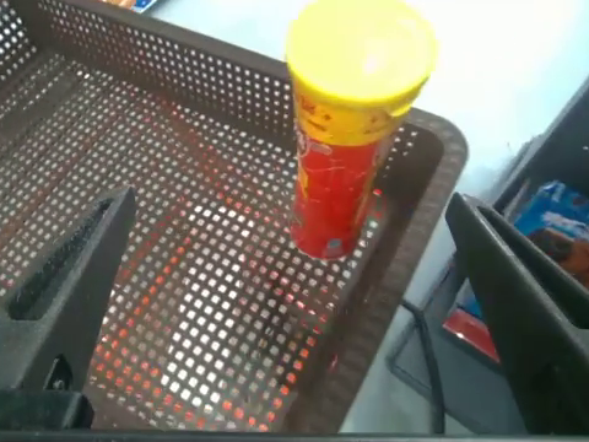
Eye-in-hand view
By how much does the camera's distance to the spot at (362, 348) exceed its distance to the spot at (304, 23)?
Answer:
7.0 cm
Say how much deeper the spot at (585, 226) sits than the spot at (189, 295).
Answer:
22.7 cm
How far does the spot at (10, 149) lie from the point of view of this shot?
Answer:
43.9 cm
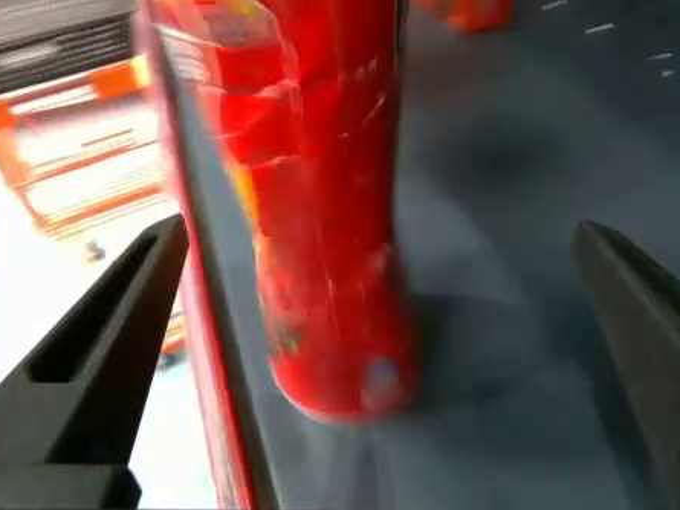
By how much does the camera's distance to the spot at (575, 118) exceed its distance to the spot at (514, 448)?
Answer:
14.9 cm
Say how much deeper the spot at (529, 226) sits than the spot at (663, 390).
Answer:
20.2 cm
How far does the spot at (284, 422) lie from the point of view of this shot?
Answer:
22.2 cm
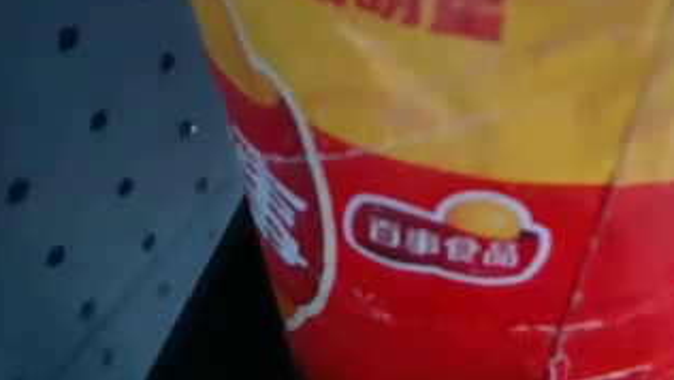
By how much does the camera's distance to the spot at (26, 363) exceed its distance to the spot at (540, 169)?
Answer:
14.4 cm
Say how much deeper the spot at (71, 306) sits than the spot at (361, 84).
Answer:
15.1 cm
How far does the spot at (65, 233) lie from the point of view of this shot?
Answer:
18.1 cm
